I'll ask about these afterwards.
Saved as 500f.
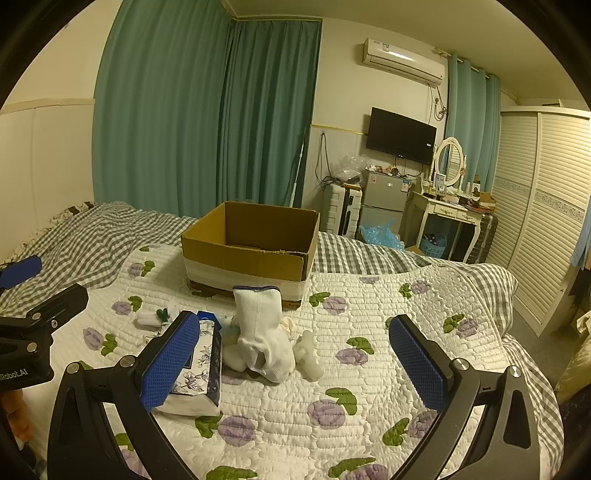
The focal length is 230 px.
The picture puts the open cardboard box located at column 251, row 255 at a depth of 0.3 meters.
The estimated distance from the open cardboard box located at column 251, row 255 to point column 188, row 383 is 0.2 meters.
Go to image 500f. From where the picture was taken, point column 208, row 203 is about 2.1 meters away.
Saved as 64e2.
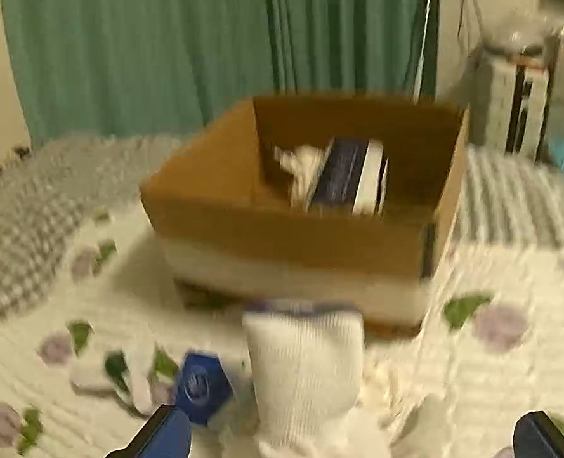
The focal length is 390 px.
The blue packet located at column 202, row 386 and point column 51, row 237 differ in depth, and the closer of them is the blue packet located at column 202, row 386.
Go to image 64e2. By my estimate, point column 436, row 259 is 0.2 meters from the camera.
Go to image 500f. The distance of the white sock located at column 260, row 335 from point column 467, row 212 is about 2.3 meters.
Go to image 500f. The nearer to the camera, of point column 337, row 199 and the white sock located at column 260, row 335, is the white sock located at column 260, row 335.
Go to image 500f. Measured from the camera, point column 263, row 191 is 2.3 meters away.
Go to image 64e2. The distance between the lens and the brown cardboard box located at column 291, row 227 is 0.2 meters.
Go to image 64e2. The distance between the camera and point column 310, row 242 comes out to 0.2 meters.
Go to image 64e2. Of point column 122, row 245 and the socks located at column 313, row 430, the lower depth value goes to the socks located at column 313, row 430.
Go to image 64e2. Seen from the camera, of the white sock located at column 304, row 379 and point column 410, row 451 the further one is point column 410, row 451.
